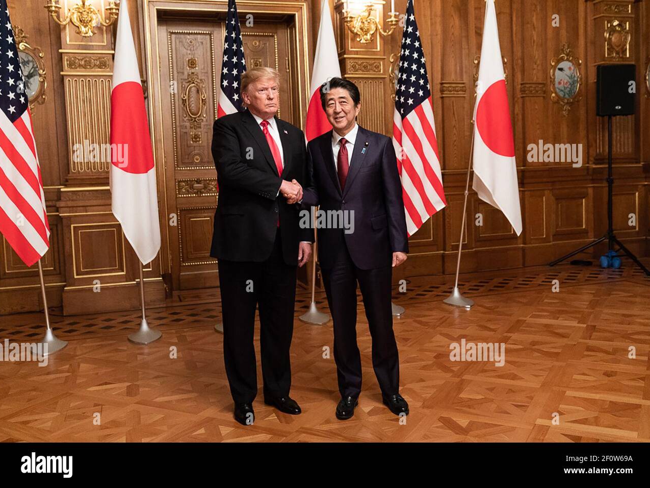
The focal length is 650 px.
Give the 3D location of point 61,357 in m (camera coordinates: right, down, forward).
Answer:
(-1.87, 0.80, 4.63)

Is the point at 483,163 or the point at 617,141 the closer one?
the point at 483,163

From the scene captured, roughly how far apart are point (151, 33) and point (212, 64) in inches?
27.5

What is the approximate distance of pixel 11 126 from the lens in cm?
464

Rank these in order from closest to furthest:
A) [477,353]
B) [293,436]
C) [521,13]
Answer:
1. [293,436]
2. [477,353]
3. [521,13]

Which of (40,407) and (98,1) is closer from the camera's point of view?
(40,407)

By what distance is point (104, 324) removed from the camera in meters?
5.52

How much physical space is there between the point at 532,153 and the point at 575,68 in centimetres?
119

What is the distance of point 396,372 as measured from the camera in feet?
11.3

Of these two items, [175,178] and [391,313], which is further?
[175,178]

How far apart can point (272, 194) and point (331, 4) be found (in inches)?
171

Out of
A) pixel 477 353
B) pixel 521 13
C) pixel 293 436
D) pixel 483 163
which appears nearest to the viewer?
pixel 293 436

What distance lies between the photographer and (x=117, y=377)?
4.13 meters

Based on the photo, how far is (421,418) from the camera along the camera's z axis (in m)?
3.27

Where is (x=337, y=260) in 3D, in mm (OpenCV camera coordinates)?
(63, 85, 3314)

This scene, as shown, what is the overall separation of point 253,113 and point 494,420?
1.95m

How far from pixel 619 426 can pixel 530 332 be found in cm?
182

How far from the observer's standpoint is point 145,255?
201 inches

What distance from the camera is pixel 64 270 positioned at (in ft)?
20.2

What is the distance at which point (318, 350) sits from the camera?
4.63 metres

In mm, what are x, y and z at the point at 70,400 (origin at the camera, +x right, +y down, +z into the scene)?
(-1455, 892, 3709)

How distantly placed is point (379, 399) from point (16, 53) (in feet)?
11.7

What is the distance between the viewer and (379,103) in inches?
269
